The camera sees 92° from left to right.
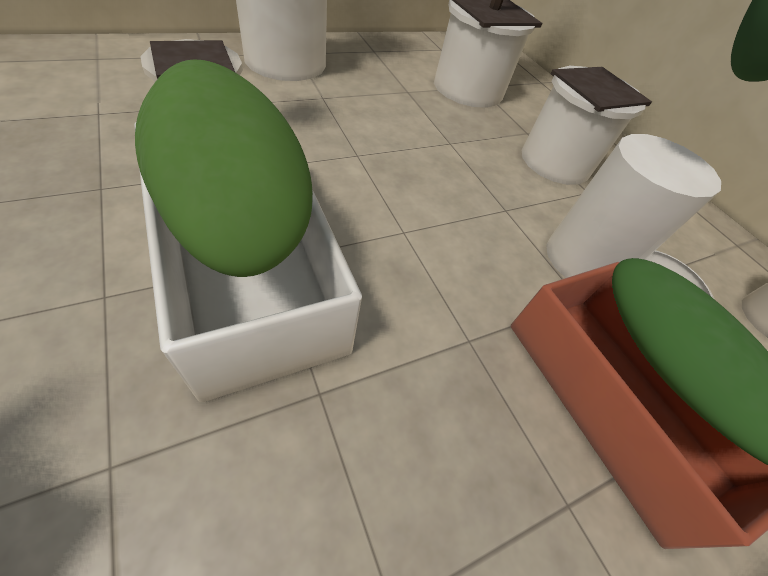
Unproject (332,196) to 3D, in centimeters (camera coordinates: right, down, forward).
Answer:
(-25.1, -44.6, 181.7)

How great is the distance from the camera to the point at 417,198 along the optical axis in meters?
1.90

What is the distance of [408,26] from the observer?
10.296 ft

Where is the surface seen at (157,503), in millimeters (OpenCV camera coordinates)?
(-608, 578, 1001)

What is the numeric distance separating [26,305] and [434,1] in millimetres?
3423

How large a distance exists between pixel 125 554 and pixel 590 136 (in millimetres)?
2463

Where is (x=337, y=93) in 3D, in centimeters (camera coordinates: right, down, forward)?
(-29.9, -125.1, 239.8)

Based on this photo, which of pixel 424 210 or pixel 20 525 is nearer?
pixel 20 525

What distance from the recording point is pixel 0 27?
220.0 cm

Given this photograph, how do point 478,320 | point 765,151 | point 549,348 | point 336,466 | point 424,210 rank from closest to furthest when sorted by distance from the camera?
point 336,466 < point 549,348 < point 478,320 < point 424,210 < point 765,151

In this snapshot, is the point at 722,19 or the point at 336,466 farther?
the point at 722,19

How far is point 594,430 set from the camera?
1.24 metres

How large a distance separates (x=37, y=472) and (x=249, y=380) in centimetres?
57.4

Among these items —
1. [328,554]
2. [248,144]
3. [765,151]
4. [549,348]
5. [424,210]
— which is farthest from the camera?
[765,151]

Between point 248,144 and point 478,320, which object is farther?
point 478,320

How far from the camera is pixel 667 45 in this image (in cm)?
230.4

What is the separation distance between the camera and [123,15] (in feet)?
7.79

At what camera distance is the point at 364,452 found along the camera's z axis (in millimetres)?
1153

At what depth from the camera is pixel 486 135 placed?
236.6cm

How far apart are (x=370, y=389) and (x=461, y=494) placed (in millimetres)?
420

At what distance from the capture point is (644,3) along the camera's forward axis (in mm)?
2360

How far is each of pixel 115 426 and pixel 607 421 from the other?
1499mm

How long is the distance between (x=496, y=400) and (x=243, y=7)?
247.7 centimetres
